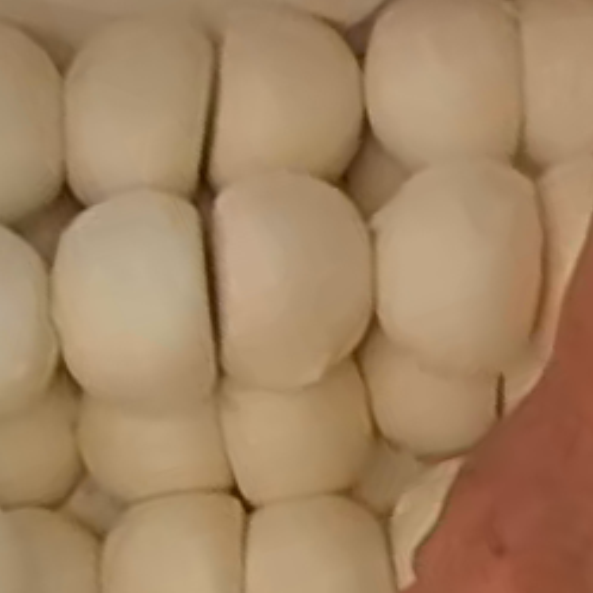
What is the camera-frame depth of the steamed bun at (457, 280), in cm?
59.8
